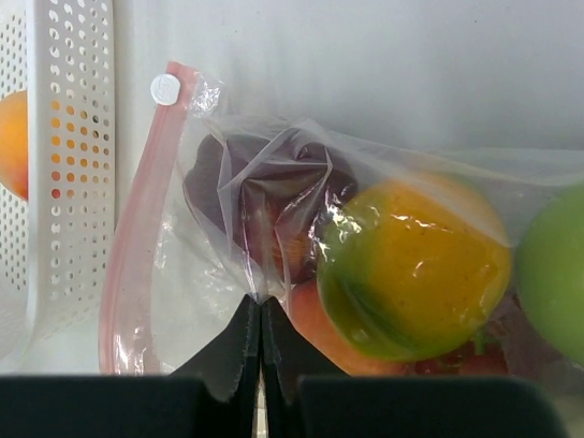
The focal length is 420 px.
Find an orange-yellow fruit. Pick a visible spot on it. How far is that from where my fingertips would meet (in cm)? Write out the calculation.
Where the fingertips would meet: pixel (260, 305), depth ~ 14.9 cm
Orange-yellow fruit: pixel (4, 130), depth ~ 27.9 cm
Ahead = object depth - fingertip depth = 27.9 - 14.9 = 13.0 cm
Right of the fingertips ~ -17.3 cm
Down from the fingertips ~ -10.0 cm
Total distance = sqrt(ahead**2 + right**2 + down**2) = sqrt(13.0**2 + (-17.3)**2 + (-10.0)**2) = 23.8 cm
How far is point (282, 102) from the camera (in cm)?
26.6
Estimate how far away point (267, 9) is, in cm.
26.9
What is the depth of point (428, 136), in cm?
22.4
